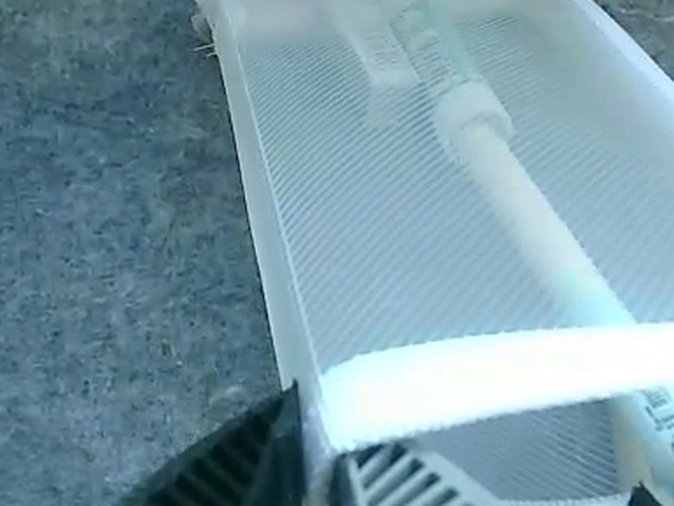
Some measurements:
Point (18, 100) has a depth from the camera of 288 mm.
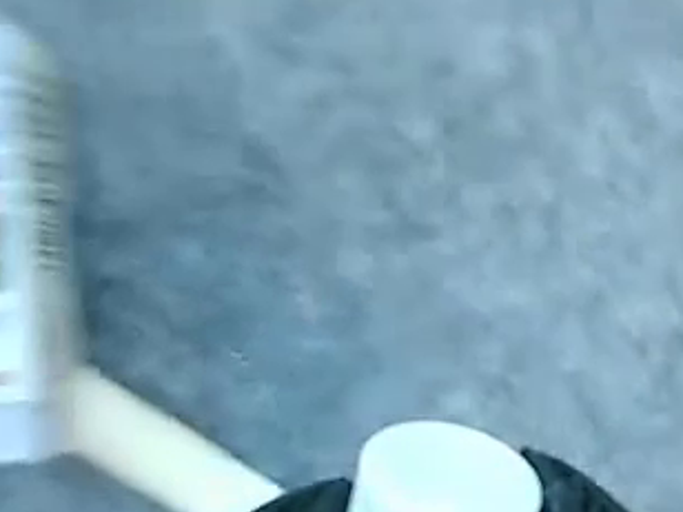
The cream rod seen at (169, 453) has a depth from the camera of 159 mm.
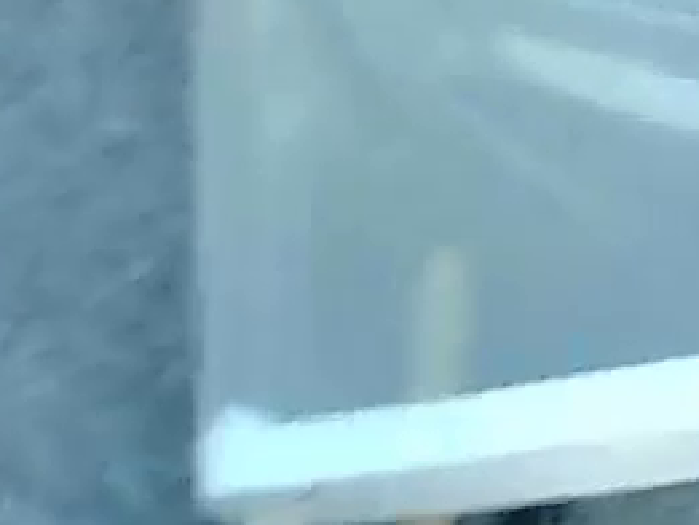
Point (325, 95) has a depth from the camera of 236 mm.
